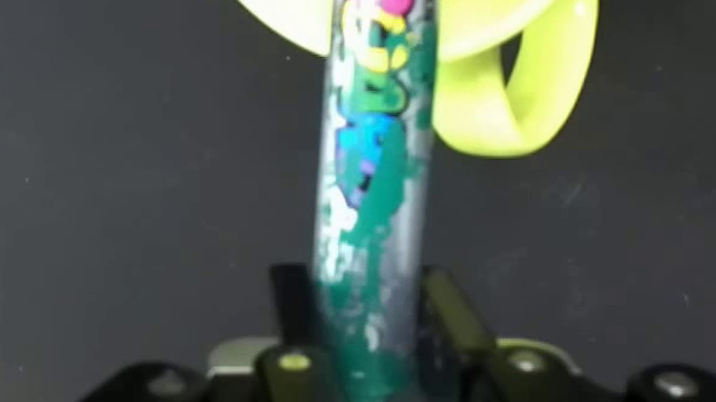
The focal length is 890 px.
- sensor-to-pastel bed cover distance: No pastel bed cover visible.
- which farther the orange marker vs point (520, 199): No orange marker in this image.
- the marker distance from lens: 15 centimeters.
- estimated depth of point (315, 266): 17 centimeters.
